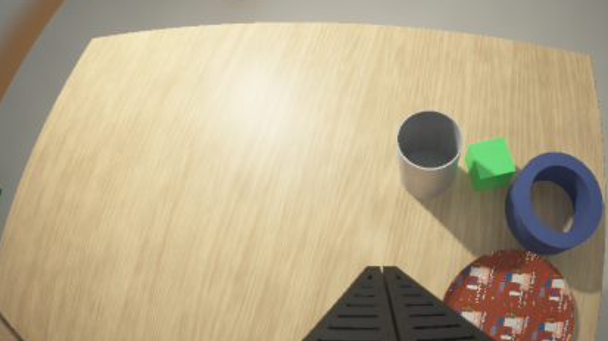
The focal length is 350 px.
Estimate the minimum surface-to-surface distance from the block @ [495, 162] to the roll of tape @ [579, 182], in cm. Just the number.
0.5
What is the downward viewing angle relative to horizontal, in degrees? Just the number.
62
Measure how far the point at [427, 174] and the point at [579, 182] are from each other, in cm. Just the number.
18.8
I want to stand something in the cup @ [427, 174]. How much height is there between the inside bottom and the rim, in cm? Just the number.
9.0
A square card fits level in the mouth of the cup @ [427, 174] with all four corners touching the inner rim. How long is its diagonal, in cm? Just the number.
6.3
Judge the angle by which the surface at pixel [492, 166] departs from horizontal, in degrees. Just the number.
1
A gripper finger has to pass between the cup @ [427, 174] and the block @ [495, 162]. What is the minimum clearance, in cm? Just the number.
1.7
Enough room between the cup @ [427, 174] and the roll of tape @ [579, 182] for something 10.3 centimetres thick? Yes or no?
no
